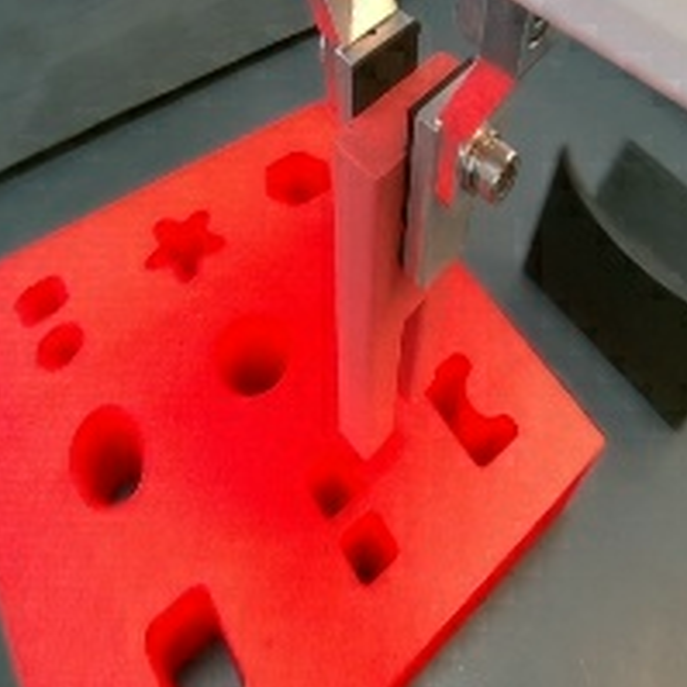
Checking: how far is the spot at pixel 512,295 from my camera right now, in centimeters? I'd say 34.6cm.
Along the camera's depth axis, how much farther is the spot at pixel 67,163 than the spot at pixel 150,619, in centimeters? About 18.3cm.
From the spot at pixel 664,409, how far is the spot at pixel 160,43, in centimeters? The distance is about 39.4cm.
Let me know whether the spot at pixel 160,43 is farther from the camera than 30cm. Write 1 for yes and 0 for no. 1
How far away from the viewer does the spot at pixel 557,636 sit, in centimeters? 25.0cm or so.
